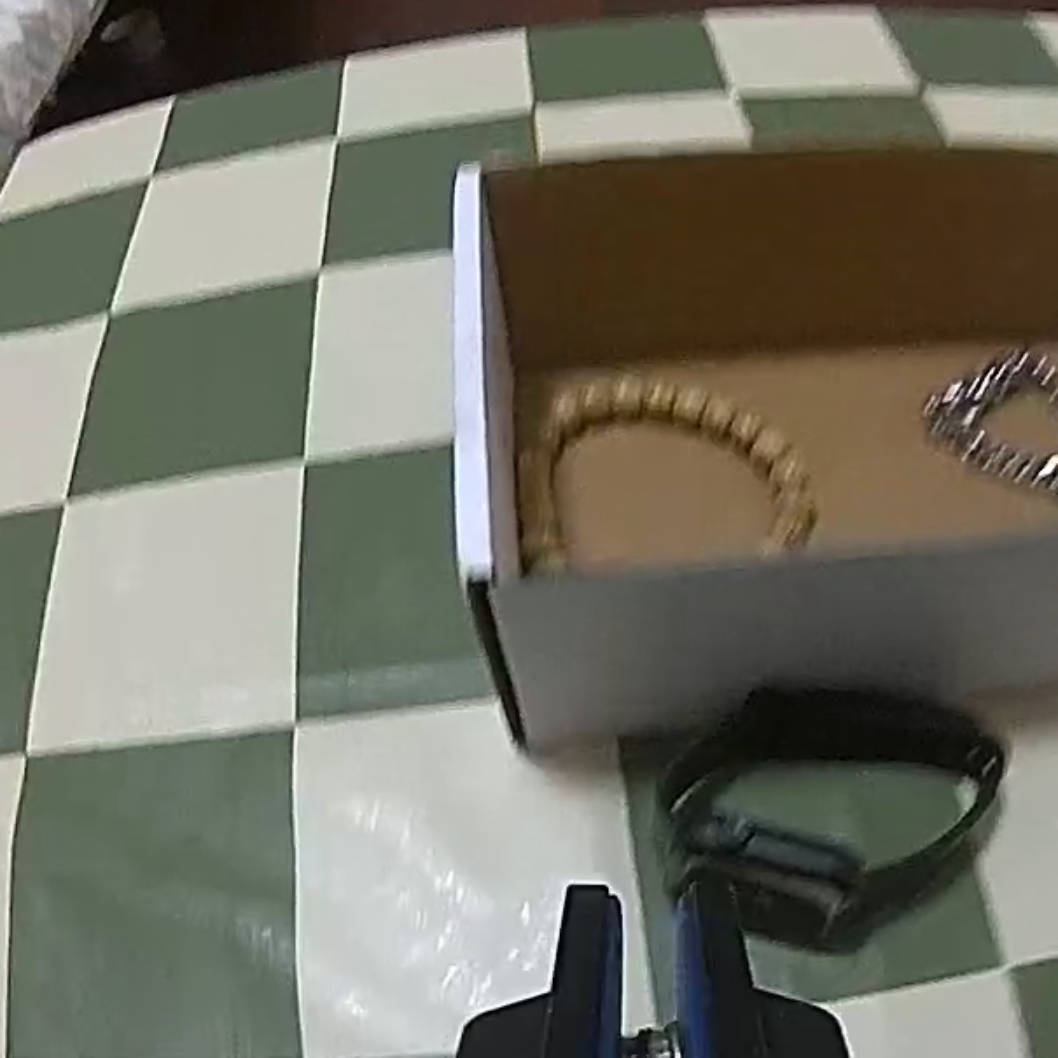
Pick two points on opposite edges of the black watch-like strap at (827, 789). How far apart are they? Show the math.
Physical size ≈ 5.5 cm
Edges: (783, 941), (857, 691)
Apparent size = sqrt((857 - 783)^2 + (941 - 691)^2) = 261 px
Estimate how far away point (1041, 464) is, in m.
0.275
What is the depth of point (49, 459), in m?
0.288
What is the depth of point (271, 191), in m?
0.347
